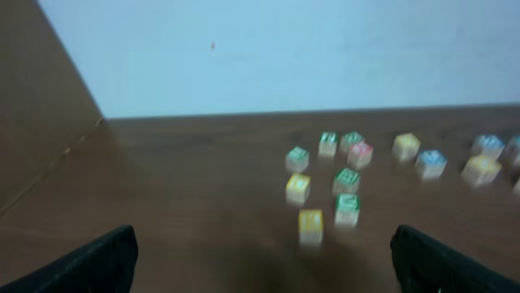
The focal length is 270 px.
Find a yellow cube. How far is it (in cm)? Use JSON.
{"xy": [298, 184], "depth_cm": 41.0}
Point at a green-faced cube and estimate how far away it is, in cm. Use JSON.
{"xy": [296, 158], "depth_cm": 45.5}
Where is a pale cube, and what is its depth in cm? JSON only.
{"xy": [311, 216], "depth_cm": 36.1}
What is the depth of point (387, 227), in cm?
36.8
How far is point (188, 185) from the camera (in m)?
0.475
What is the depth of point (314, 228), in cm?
34.7
